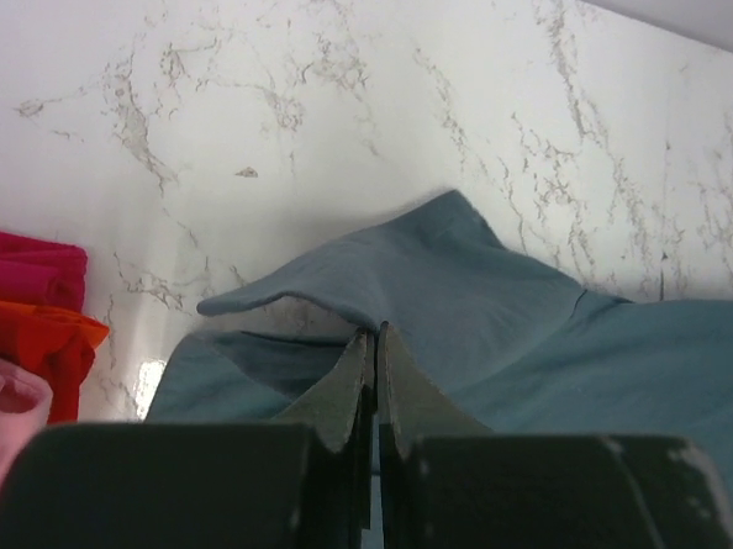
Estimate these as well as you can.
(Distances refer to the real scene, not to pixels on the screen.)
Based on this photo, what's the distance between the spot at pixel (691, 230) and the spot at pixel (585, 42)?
Somewhere around 15.9 cm.

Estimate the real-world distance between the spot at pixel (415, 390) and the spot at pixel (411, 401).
About 0.5 cm, straight-line.

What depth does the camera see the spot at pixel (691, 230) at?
It's roughly 35.1 cm from the lens.

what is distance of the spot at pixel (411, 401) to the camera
The spot at pixel (411, 401) sits about 8.8 cm away.

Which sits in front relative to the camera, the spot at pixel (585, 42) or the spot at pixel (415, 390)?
It's the spot at pixel (415, 390).

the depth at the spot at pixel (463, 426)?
7.5 cm or so.

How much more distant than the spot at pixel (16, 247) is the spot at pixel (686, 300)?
By about 9.6 cm.

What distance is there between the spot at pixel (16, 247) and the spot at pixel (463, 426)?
Somewhere around 24.9 cm.

